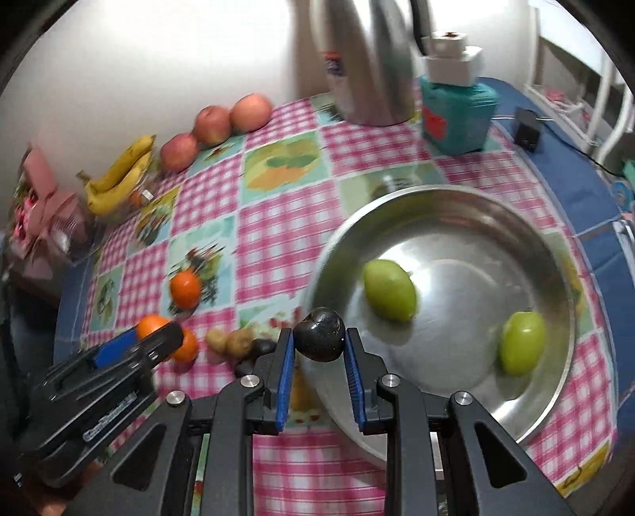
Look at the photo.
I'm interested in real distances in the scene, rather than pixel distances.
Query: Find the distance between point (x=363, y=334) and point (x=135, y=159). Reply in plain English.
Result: Around 500 mm, point to point.
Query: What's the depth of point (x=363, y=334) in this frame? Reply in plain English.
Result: Estimated at 189 mm.
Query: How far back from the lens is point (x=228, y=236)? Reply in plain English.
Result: Roughly 272 mm.
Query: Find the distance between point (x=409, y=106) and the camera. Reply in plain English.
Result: I'd say 263 mm.
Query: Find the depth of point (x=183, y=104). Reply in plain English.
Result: Somewhere near 332 mm.
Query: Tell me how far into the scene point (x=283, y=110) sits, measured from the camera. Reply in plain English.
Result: Around 369 mm.
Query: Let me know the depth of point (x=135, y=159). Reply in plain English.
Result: 340 mm.
